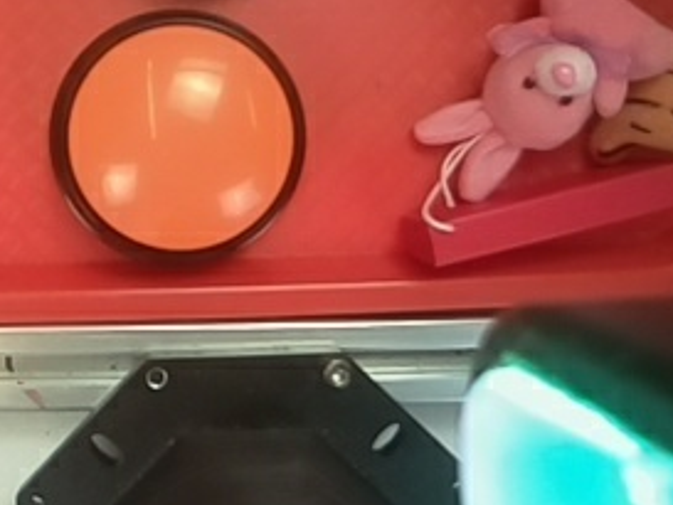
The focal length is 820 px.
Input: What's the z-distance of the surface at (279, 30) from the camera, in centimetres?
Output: It's 28.0 centimetres away.
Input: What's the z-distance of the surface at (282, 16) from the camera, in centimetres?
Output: It's 28.0 centimetres away.
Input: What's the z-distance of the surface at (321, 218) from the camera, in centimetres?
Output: It's 28.8 centimetres away.
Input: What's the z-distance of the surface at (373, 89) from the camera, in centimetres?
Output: It's 28.8 centimetres away.
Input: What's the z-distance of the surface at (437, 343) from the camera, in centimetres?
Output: It's 29.2 centimetres away.
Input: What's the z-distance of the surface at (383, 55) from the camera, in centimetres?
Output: It's 28.8 centimetres away.
